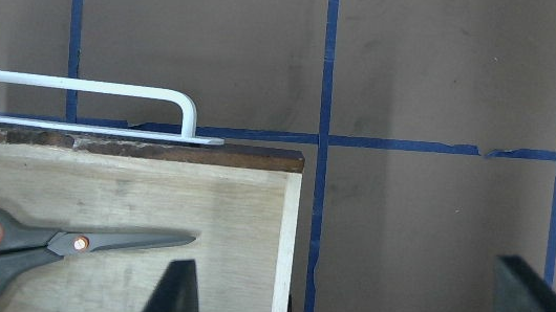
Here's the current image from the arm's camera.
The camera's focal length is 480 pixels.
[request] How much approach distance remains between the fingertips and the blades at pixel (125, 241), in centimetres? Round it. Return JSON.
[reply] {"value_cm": 19}
